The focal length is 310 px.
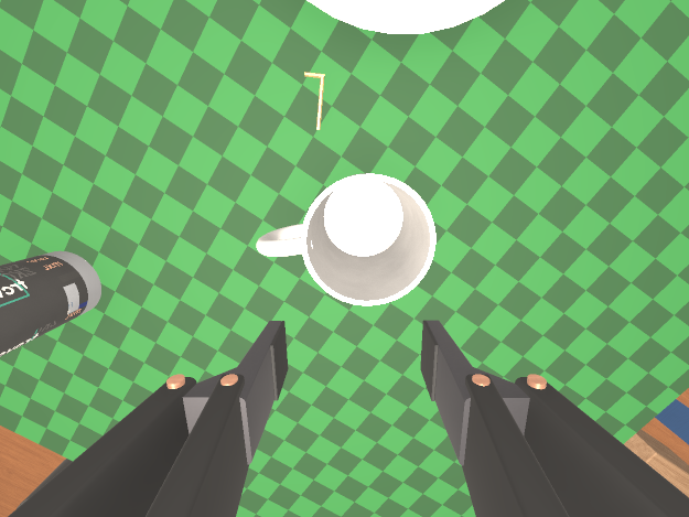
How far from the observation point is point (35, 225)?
10.67 inches

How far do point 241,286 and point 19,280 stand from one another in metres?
0.150

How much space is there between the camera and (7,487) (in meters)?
1.608

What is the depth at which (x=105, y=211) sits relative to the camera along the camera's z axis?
266mm

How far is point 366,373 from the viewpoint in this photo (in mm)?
299

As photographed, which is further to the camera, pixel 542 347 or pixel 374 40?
pixel 542 347

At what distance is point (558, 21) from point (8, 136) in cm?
42.6

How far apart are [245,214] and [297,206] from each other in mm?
44

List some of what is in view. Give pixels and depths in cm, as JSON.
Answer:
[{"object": "mug", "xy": [362, 239], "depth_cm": 26.1}, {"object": "hex key", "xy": [320, 95], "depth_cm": 23.5}]

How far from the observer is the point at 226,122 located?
9.63 inches

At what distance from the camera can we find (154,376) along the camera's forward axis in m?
0.307

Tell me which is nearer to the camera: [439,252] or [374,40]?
[374,40]

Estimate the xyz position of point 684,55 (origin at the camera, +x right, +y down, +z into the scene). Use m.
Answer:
(0.242, -0.144, 0.223)

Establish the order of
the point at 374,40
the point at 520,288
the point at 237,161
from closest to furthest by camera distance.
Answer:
the point at 374,40 → the point at 237,161 → the point at 520,288

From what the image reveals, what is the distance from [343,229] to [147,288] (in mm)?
185

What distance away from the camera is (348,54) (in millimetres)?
230

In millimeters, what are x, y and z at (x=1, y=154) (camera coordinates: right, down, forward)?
(-278, -84, 256)

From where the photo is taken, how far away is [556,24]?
0.724ft
